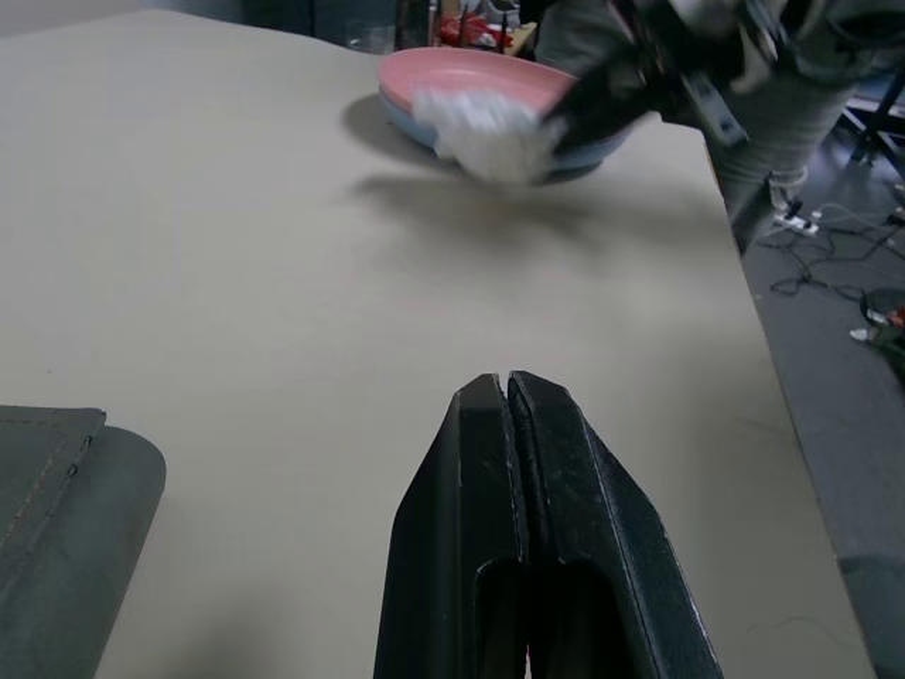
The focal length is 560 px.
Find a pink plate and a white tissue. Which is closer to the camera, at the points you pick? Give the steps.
Pink plate: pixel (406, 67), depth ≈ 43.9 cm
White tissue: pixel (488, 130), depth ≈ 30.4 cm
Comparison: 30.4 < 43.9
Closer: white tissue
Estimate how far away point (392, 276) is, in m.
0.263
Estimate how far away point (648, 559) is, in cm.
6.0
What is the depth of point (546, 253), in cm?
29.8
